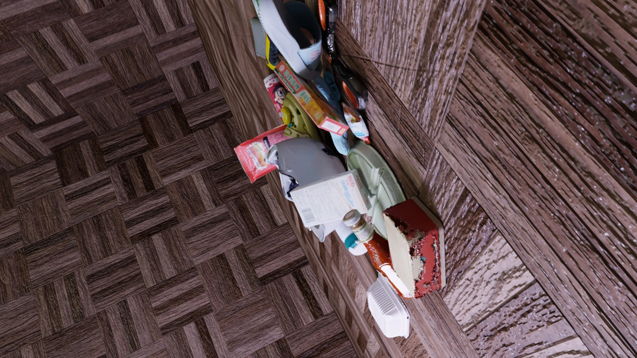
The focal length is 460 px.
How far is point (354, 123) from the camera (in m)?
0.773
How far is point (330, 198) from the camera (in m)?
0.908
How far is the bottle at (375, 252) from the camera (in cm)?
85.8
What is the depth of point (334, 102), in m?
0.871
